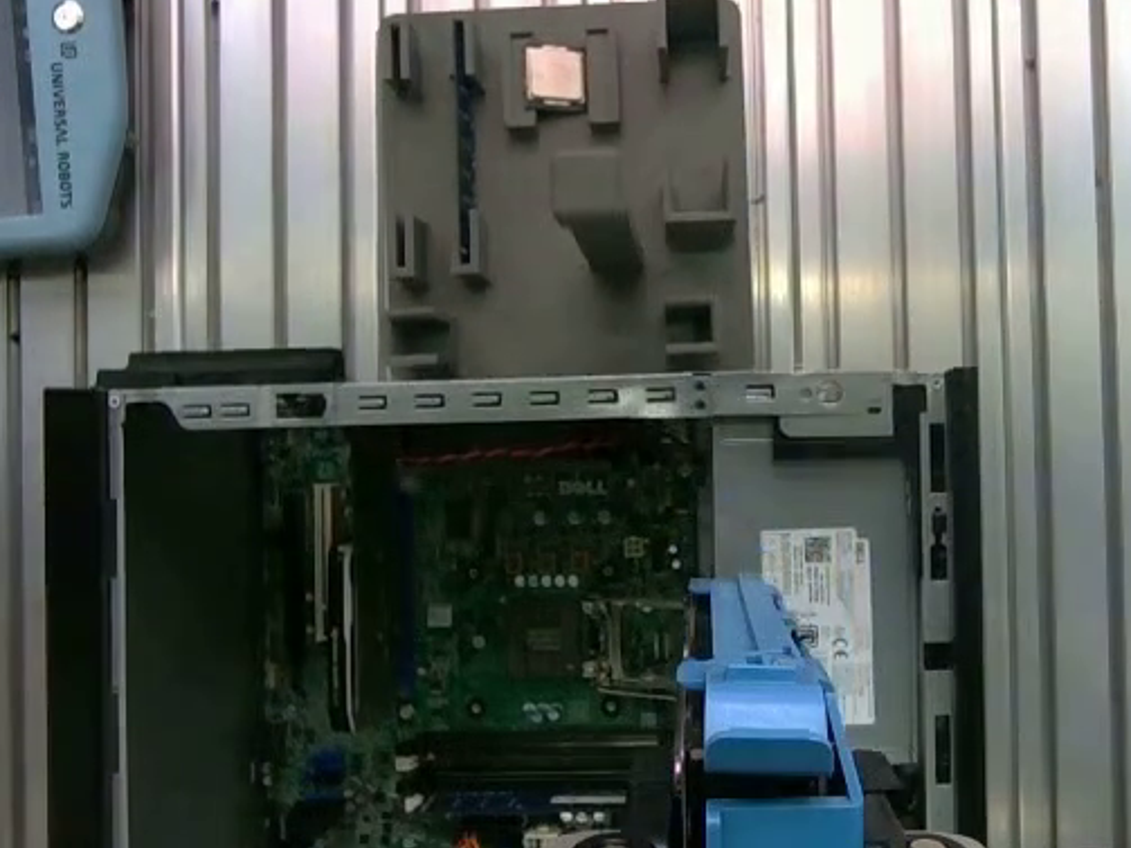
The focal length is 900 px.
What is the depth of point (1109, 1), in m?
0.518
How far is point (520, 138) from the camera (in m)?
0.509
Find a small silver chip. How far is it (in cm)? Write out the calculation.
Pixel: (554, 66)
Endpoints: (555, 46), (555, 106)
Span in pixels = 106 - 46 = 60 px
Physical span ≈ 3.5 cm
Depth = focal length · physical span / span in pixels = 900 · 3.5 / 60 = 52.5 cm
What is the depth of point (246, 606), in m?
0.475
